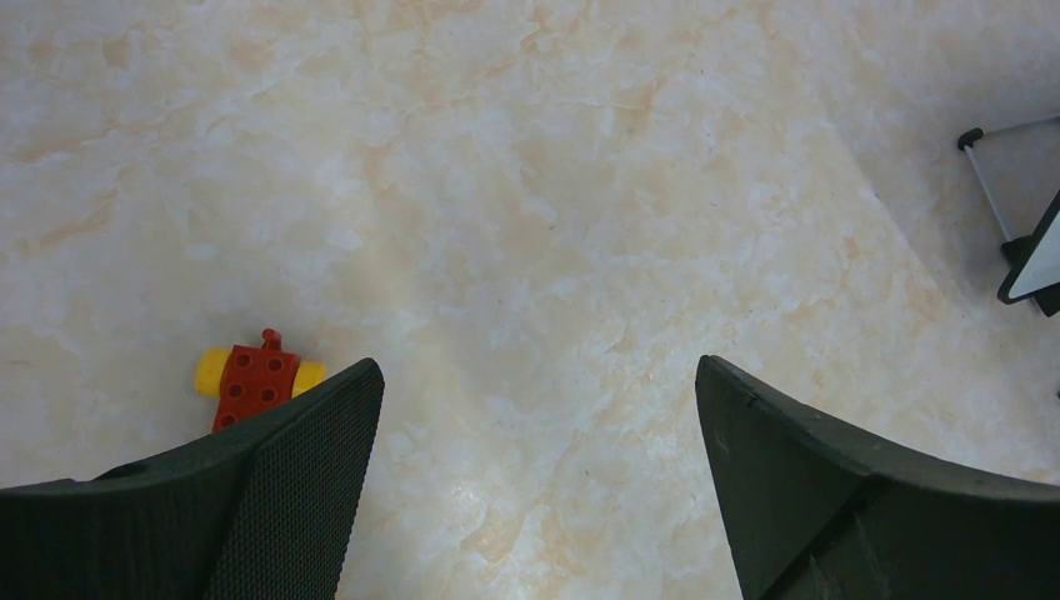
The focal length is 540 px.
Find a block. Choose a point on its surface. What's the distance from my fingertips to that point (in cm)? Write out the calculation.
Where the fingertips would meet: pixel (538, 370), depth ~ 14.9 cm
Block: pixel (254, 376), depth ~ 28.4 cm
Ahead = object depth - fingertip depth = 28.4 - 14.9 = 13.5 cm
Right of the fingertips ~ -15.1 cm
Down from the fingertips ~ 2.1 cm
Total distance = sqrt(ahead**2 + right**2 + down**2) = sqrt(13.5**2 + (-15.1)**2 + 2.1**2) = 20.4 cm
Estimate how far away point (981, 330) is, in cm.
44.8
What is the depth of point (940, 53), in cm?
50.0
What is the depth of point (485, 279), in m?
0.355
